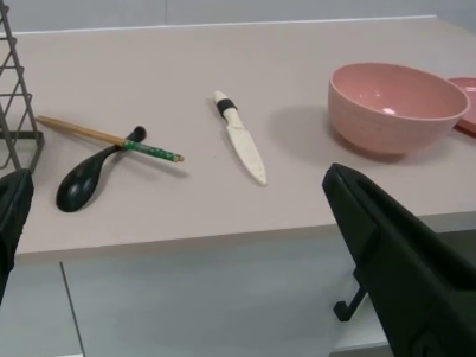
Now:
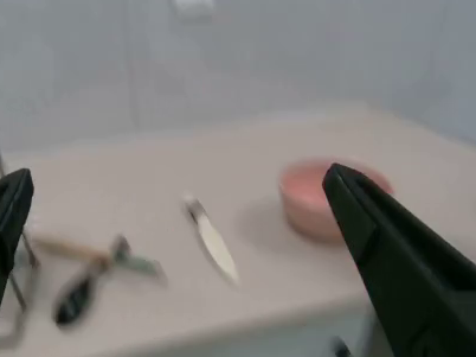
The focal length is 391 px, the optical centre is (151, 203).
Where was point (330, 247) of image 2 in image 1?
[377, 162]
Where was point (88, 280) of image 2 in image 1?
[97, 164]
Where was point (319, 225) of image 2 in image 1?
[370, 134]
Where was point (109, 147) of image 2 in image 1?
[133, 31]
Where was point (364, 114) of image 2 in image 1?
[432, 24]
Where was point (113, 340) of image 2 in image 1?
[119, 231]
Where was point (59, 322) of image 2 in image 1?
[62, 209]
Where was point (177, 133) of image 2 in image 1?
[211, 23]
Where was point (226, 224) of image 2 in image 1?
[259, 125]
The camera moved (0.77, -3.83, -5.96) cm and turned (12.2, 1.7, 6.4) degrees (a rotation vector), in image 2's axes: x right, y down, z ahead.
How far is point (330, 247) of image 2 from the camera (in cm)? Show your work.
Match in image 1: (377, 162)
Lens distortion: small
With the camera's turn undone = (377, 162) rotated by (-12.2, -1.7, -6.4) degrees = (359, 222)
Disparity in x = 359 - 330 = 29 px
Pixels from centre = 359 - 151 = 208 px
Depth = (focal length * move right - pixels from centre * move ahead) / disparity = (391 * 0.77 - 208 * (-5.96)) / 29 = (301.07 - (-1239.68)) / 29 = 1540.75 / 29 = 53.1 cm
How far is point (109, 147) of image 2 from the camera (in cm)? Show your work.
Match in image 1: (133, 31)
Lens distortion: small
With the camera's turn undone = (133, 31) rotated by (-12.2, -1.7, -6.4) degrees = (109, 126)
Disparity in y = 126 - 147 = -21 px
Pixels from centre = 126 - 203 = -77 px
Depth = (focal length * move down - pixels from centre * move ahead) / disparity = (391 * (-3.83) - (-77) * (-5.96)) / (-21) = (-1497.53 - 458.92) / (-21) = -1956.45 / (-21) = 93.2 cm
